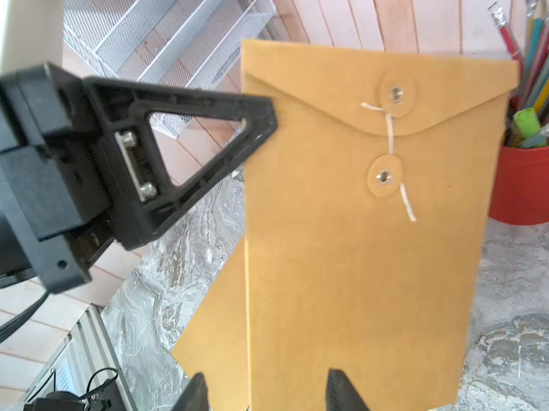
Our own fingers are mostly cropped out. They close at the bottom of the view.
Sideways, where's the red bucket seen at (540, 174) compared to the fingertips in meters?
Answer:
right: 0.230
how far forward must the claw go to be level with the red bucket
(Unit: meters) Leave out the unit.
Answer:
0.185
From the hand camera, give the red bucket's vertical offset from the gripper centerline. (Unit: meters)
Answer:
up: 0.005
